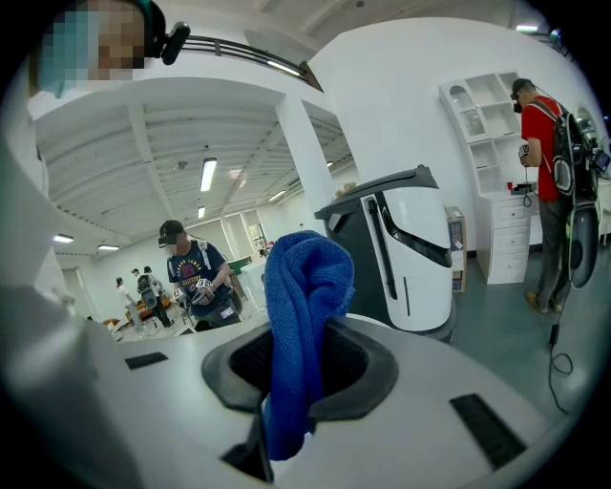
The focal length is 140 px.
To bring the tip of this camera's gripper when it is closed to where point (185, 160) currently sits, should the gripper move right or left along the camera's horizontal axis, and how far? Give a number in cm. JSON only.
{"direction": "left", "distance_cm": 193.1}

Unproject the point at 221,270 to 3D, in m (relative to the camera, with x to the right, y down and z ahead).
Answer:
(-0.676, 0.240, 1.098)

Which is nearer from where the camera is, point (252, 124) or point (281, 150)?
point (252, 124)

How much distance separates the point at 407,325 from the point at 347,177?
14.668 ft

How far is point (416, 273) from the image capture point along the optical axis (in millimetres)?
563

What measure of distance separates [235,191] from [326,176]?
10.856ft

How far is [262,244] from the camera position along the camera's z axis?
503.0cm

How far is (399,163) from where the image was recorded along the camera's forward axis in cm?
140.4

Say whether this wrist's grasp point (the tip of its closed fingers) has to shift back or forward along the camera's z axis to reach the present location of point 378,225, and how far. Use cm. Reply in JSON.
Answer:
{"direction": "forward", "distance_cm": 53.0}

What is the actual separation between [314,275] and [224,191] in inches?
180.85

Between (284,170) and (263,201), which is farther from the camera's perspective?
(263,201)

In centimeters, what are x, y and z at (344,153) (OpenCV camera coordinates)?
(119.7, -259.3, 373.7)

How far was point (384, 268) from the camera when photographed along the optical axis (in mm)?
665

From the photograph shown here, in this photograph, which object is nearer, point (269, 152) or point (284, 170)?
point (269, 152)

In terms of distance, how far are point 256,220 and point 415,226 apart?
197.05 inches

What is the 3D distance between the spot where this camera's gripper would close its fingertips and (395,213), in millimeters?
649

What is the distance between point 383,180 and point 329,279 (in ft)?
2.275

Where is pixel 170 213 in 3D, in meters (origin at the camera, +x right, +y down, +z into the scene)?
(-3.617, -0.781, 3.069)

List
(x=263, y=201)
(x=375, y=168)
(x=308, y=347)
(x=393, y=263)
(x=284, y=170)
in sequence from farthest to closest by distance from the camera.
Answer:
(x=263, y=201) > (x=284, y=170) > (x=375, y=168) > (x=393, y=263) > (x=308, y=347)

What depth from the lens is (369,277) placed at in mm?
733

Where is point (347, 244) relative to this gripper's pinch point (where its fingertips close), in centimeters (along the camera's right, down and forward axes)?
(25.0, -3.7, 67.1)

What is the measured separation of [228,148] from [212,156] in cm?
32.5

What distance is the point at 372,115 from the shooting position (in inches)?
53.75

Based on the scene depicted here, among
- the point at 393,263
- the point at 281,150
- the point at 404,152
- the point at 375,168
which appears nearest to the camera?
the point at 393,263

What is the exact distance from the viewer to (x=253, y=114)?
152.5cm

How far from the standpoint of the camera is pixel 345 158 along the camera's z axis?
4.049 metres

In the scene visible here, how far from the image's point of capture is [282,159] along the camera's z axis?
10.597 ft
